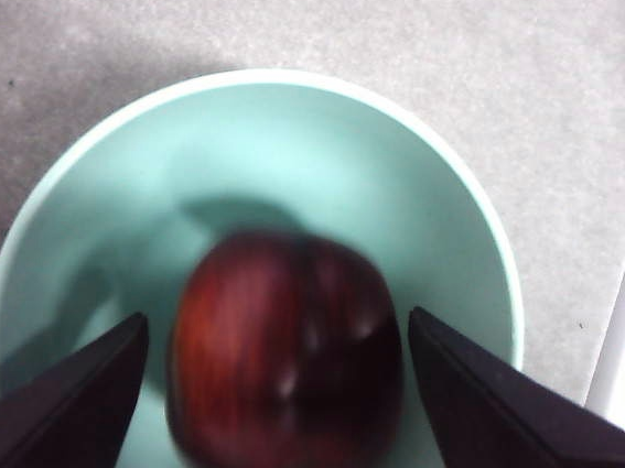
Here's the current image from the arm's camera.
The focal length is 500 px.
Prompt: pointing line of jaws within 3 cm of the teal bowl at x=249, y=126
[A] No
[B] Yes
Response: [A]

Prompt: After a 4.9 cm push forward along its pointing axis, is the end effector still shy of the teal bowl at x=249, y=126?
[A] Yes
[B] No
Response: [B]

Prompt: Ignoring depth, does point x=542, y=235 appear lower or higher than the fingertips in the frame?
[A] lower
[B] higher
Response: [B]

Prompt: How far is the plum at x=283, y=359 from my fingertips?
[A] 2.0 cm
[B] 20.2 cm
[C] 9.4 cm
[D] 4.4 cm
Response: [A]

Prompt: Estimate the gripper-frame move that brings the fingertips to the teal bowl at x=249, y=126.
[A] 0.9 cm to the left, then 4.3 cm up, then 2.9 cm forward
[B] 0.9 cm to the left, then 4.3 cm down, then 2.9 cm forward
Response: [A]

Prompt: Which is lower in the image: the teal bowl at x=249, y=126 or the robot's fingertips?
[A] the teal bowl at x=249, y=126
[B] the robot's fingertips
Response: [B]

